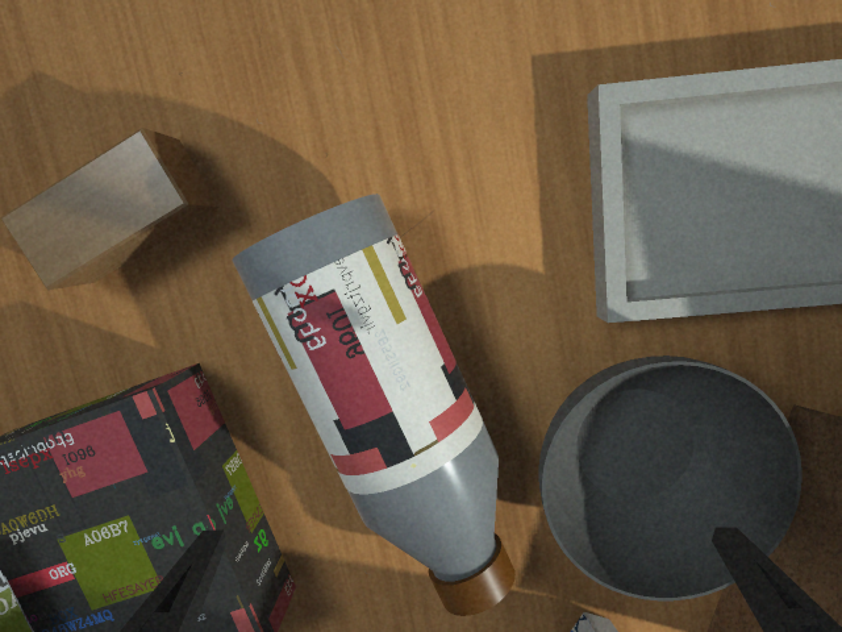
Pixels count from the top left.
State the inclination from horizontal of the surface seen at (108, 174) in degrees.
0

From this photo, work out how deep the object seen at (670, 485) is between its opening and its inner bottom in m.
0.035

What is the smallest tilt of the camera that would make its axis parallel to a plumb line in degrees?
10

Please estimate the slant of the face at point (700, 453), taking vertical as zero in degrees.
53

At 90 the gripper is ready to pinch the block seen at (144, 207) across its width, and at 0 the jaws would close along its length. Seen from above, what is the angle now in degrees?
29

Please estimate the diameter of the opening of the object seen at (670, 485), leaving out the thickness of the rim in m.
0.084

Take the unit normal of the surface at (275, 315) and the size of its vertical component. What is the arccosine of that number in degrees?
38

